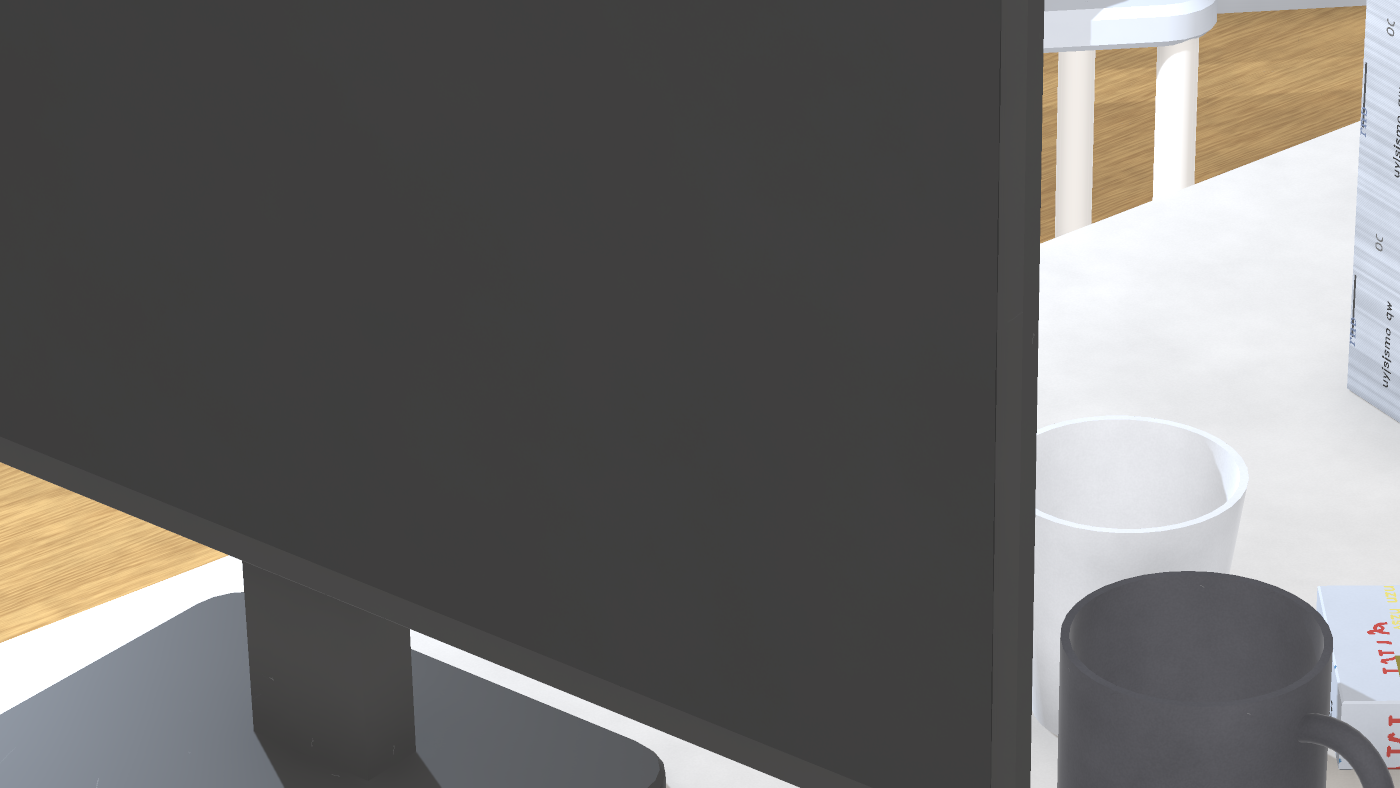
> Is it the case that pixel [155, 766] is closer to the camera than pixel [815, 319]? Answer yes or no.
No
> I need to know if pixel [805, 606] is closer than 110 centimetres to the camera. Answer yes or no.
No
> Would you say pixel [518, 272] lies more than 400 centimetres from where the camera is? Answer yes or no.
No
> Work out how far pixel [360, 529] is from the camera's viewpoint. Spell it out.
One hundred sixty-one centimetres
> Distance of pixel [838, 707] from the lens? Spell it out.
One hundred forty-nine centimetres
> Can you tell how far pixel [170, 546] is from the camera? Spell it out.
Three hundred fifty-one centimetres
